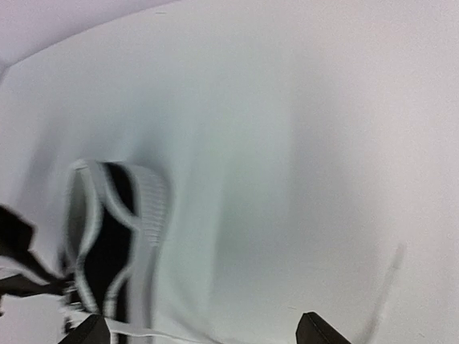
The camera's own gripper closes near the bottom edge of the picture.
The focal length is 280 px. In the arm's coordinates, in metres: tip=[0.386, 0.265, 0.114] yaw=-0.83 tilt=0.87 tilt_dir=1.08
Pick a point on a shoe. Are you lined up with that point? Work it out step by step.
Shoe: pixel (116, 200)
Where the gripper would land if lowered straight down: (260, 305)
Error right in the image: about -0.088 m
Error up in the image: about 0.077 m
Image right, in the arm's axes = (cos(yaw), sin(yaw)) = (cos(-0.83), sin(-0.83)) = (0.675, -0.738)
Image up, in the arm's axes = (-sin(yaw), cos(yaw)) = (0.738, 0.675)
Move = error right * image right + error up * image up = -0.088 * (0.675, -0.738) + 0.077 * (0.738, 0.675) = (-0.003, 0.117) m
New position = tip + move = (0.386, 0.265) + (-0.003, 0.117) = (0.383, 0.382) m
Length of the move = sqrt((-0.003)^2 + 0.117^2) = 0.117 m
Lined up (within 0.02 m)? 0.117 >= 0.02, so no
